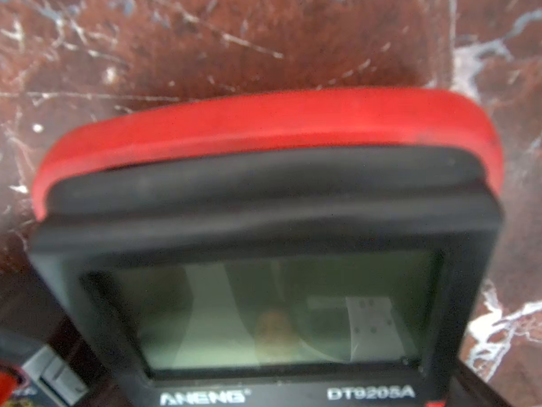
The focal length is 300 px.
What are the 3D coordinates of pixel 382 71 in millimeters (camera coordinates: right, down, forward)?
(25, -28, 67)

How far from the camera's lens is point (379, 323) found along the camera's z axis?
6.1 cm

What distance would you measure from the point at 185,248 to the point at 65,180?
0.02 meters

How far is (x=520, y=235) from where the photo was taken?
0.09 meters

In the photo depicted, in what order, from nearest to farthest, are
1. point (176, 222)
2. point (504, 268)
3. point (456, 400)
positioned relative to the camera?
point (176, 222) → point (456, 400) → point (504, 268)

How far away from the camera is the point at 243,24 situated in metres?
0.07

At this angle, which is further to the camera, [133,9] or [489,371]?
[489,371]

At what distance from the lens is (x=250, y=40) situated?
66mm

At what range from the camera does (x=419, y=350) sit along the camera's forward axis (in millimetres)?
65

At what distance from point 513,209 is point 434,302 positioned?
0.161ft

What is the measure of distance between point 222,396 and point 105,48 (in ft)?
0.26

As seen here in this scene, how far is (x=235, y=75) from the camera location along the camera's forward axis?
0.230 ft

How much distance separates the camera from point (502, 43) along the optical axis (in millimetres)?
62

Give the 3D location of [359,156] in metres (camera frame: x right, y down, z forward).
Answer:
(0.014, -0.007, 0.047)

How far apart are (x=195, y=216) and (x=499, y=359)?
0.14 m

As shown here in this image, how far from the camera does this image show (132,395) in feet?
0.25

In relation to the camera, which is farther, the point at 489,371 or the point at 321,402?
the point at 489,371

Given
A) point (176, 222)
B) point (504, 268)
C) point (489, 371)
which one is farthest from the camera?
point (489, 371)

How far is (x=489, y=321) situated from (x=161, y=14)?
0.14 meters

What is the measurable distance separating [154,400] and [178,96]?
2.74 inches

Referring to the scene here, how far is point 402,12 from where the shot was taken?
6.1 centimetres

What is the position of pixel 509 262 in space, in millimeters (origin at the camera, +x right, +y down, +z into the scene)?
(76, 17, 92)

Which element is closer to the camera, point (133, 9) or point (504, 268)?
point (133, 9)
